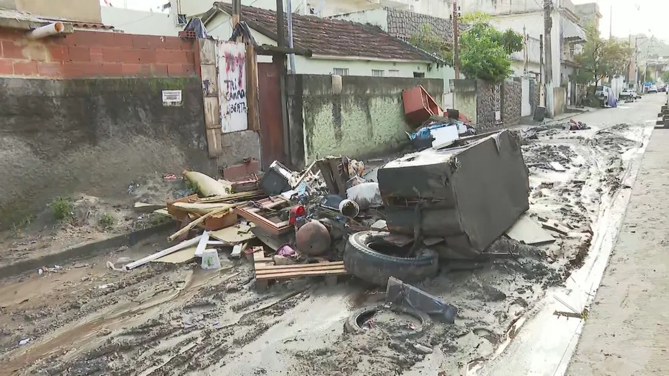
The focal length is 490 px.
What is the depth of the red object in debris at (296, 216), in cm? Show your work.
Endpoints: (295, 205), (295, 225)
Physical size ≈ 26.1 cm
Apparent size = 225 - 205 = 20 px
Distance = focal length · physical size / apparent size = 490 · 26.1 / 20 = 639.5 cm
